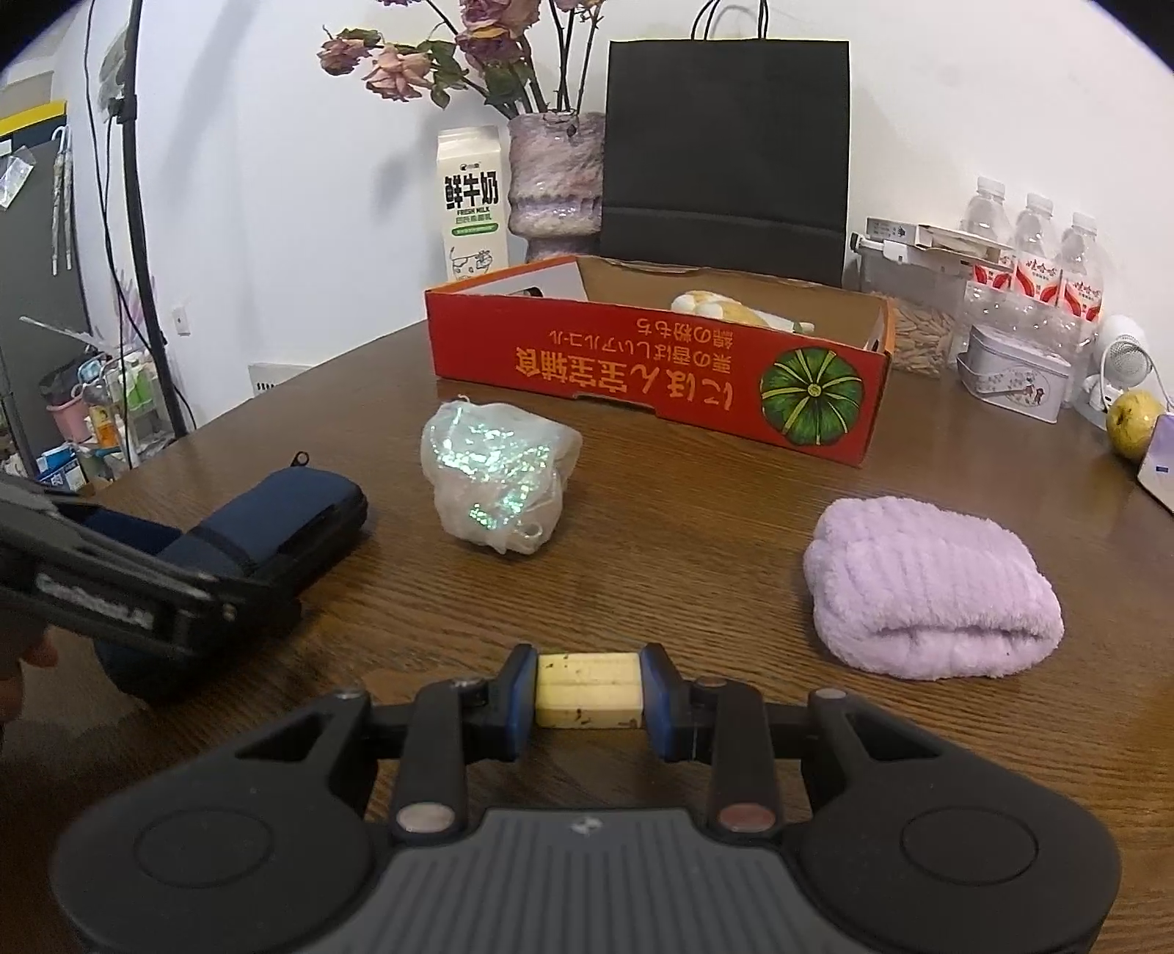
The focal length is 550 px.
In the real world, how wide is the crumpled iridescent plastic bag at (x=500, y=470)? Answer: 5.7 centimetres
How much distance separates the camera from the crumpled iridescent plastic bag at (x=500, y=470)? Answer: 19.1 centimetres
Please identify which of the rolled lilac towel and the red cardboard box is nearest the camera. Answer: The rolled lilac towel
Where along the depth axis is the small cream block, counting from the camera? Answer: 13.7 centimetres
